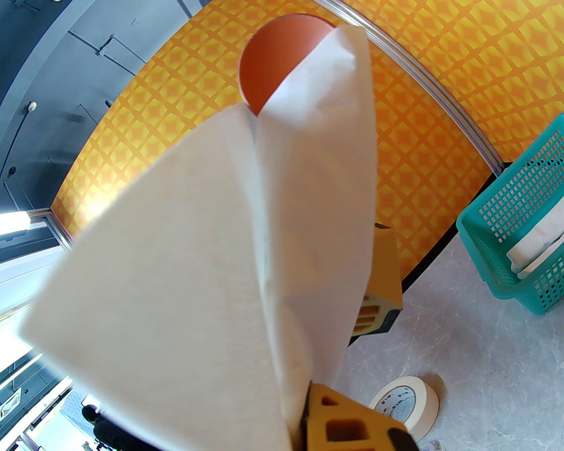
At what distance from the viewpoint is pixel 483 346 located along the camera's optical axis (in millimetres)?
336

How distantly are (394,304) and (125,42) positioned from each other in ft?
10.795

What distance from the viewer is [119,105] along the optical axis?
66.5 centimetres

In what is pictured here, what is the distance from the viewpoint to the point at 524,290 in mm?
236

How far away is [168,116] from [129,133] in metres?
0.125

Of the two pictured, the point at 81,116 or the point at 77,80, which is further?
the point at 81,116

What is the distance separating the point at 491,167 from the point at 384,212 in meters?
0.360

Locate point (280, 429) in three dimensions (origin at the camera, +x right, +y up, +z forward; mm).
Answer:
(-1, -46, 63)

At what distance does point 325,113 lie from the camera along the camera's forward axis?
7.6 cm

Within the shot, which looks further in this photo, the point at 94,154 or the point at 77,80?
the point at 77,80

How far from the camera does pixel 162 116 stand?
673 mm

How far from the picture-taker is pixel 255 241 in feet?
0.255

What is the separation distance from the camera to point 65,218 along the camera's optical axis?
2.340 feet

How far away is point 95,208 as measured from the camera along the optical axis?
71.0 cm

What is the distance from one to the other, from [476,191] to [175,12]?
3324 millimetres

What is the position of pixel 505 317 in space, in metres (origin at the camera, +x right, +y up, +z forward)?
(0.325, -0.110, 0.333)

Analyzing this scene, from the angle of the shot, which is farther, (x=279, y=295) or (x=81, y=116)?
(x=81, y=116)
